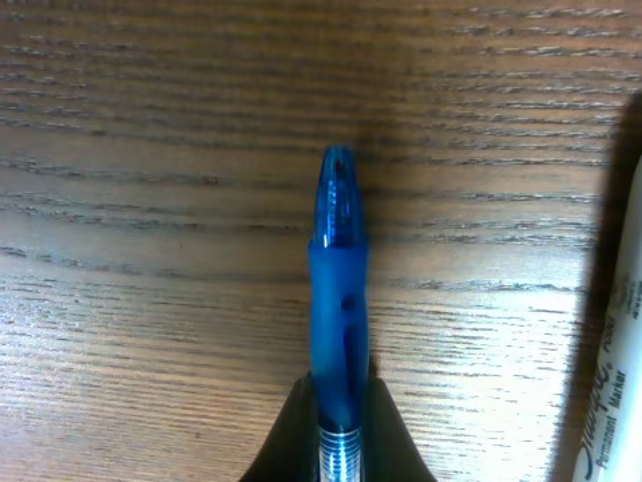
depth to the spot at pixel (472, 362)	9.3 cm.
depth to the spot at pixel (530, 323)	8.8 cm.
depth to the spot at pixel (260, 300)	9.4 cm.
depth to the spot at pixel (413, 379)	9.6 cm.
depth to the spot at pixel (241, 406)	10.5 cm.
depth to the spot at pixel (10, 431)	11.8 cm.
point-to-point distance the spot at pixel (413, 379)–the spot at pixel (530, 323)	2.8 cm.
